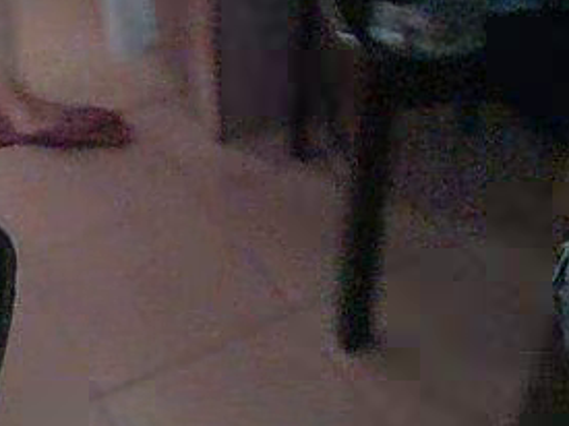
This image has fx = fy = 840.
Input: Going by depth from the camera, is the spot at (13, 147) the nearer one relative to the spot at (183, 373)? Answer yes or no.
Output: No.
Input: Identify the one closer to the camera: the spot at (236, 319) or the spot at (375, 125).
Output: The spot at (375, 125).
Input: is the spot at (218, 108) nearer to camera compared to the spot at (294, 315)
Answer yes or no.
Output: No.
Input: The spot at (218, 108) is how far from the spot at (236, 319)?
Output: 367 mm.
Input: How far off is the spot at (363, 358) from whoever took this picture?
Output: 1004 mm.
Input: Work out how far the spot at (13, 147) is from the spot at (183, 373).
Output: 521 mm.
